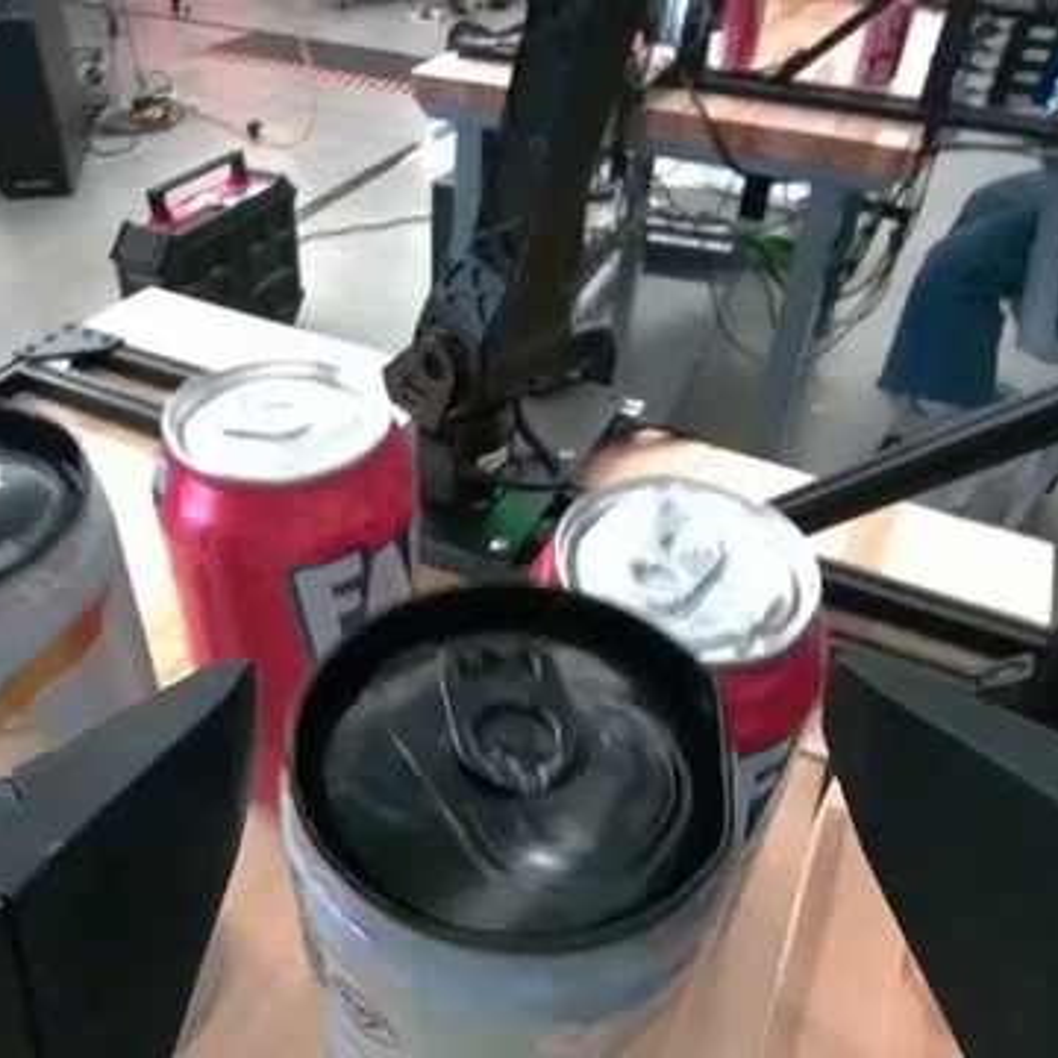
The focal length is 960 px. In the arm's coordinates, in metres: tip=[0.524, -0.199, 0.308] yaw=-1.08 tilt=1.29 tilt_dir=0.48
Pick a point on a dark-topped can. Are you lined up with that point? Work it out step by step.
Dark-topped can: pixel (504, 774)
Going straight down, the gripper lands at: (546, 741)
Offset right in the picture ≈ -0.006 m
Offset up in the picture ≈ -0.005 m
Picture right, in the arm's axes = (cos(yaw), sin(yaw)) = (cos(-1.08), sin(-1.08)) = (0.471, -0.882)
Picture up, in the arm's axes = (-sin(yaw), cos(yaw)) = (0.882, 0.471)
Move = offset right * picture right + offset up * picture up = -0.006 * (0.471, -0.882) + (-0.005) * (0.882, 0.471) = (-0.007, 0.003) m
Goal = tip + move = (0.524, -0.199) + (-0.007, 0.003) = (0.517, -0.196) m
Distance to move = sqrt((-0.007)^2 + 0.003^2) = 0.008 m
Lined up (within 0.02 m)? 0.008 < 0.02, so yes
